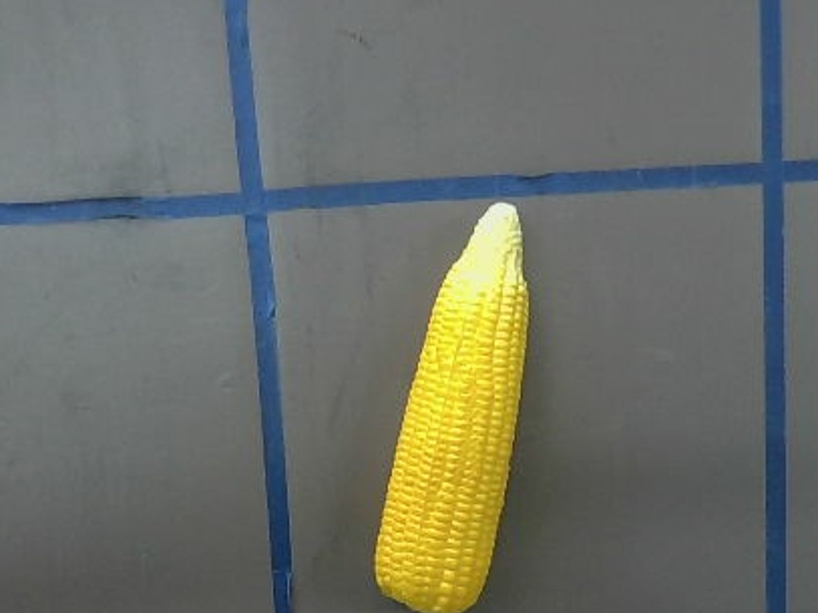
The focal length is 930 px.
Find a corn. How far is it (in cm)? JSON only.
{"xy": [447, 491], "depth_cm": 39.4}
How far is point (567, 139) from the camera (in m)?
0.42
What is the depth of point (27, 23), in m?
0.41
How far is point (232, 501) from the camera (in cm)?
43.7
